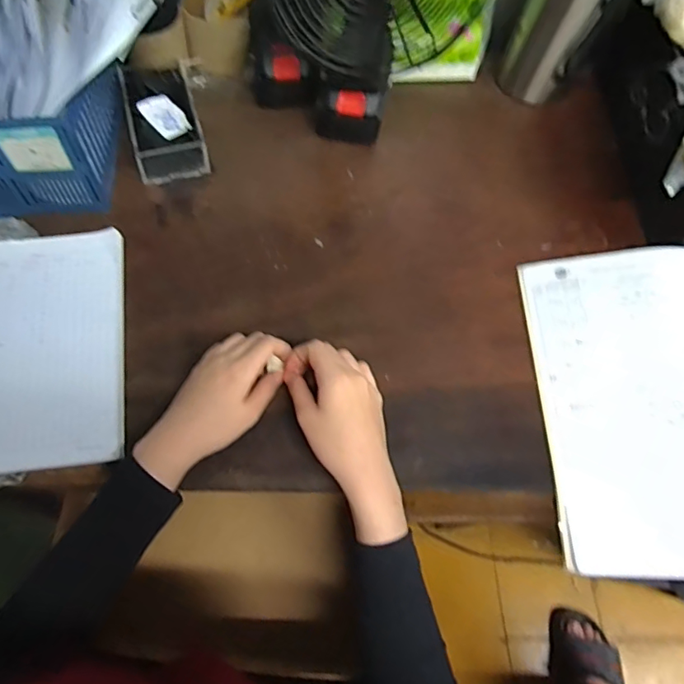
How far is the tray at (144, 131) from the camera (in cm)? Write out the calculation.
Opposite edges: (149, 70), (177, 181)
Real span ≈ 13.8 cm
Apparent span = √((177 - 149)² + (181 - 70)²) = 114 px
Focal length ≈ 510 px
Distance = focal length · real span / apparent span = 510 · 13.8 / 114 = 61.7 cm
